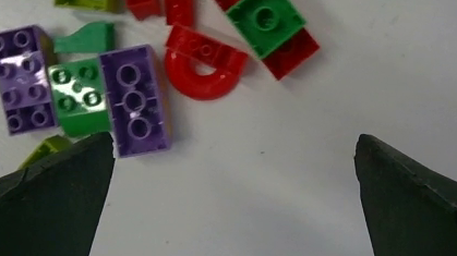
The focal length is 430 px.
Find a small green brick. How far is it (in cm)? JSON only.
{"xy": [266, 19], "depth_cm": 23.4}
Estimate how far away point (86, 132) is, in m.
0.26
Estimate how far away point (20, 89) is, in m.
0.26
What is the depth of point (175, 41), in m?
0.25
